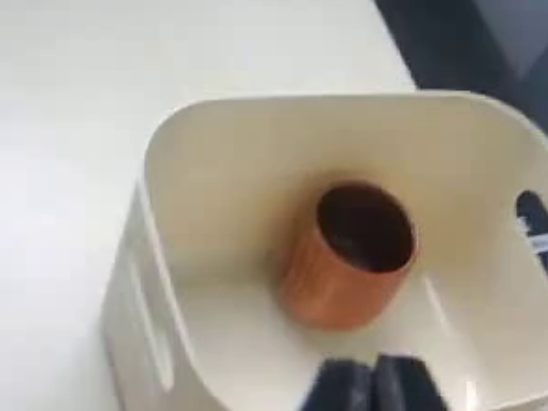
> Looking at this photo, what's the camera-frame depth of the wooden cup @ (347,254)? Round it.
55cm from the camera.
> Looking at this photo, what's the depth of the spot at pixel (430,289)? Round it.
59cm from the camera.
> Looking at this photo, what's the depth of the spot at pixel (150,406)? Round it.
43cm from the camera.
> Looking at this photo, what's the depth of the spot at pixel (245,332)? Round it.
54cm from the camera.
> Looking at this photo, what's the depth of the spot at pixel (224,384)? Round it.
52cm from the camera.
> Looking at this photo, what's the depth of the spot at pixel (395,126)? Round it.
50cm from the camera.
